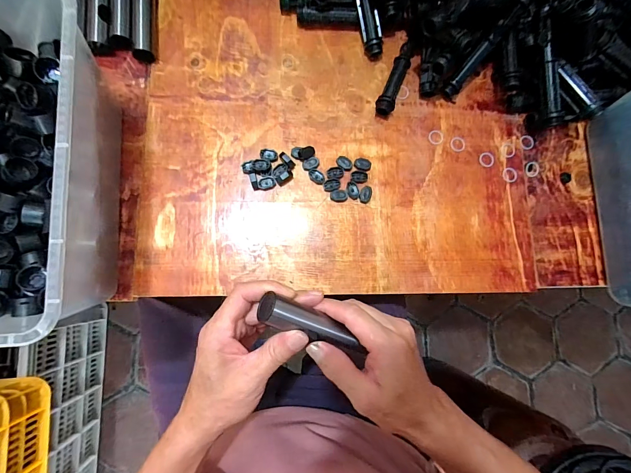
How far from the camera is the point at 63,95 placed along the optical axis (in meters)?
0.256

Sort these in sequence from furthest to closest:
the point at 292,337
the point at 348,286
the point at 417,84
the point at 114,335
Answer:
1. the point at 114,335
2. the point at 417,84
3. the point at 348,286
4. the point at 292,337

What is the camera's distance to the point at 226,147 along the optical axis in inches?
16.00

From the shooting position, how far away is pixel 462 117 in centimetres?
44.0

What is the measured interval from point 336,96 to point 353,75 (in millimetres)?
39

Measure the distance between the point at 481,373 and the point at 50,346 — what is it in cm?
121.2

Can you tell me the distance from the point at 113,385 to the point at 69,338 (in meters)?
0.229

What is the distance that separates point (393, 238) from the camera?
16.03 inches

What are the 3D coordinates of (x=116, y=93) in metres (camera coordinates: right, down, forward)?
(-0.248, -0.179, 0.399)

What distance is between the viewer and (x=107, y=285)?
34.2cm

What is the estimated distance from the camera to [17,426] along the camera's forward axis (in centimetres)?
57.8

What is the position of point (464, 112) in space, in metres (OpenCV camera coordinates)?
(0.205, -0.171, 0.441)

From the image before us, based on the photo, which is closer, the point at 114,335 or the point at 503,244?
the point at 503,244

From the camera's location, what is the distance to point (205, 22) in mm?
428

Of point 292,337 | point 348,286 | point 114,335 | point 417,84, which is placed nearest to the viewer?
point 292,337

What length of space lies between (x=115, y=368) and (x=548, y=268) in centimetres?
110.5

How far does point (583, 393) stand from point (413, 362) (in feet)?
3.848

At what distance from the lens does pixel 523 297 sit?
3.513 feet

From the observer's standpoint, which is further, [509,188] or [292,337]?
[509,188]

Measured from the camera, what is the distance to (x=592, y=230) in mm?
428

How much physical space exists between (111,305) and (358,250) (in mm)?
901

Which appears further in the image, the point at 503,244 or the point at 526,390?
the point at 526,390

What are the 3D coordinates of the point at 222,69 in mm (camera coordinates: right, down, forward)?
(-123, -221, 422)
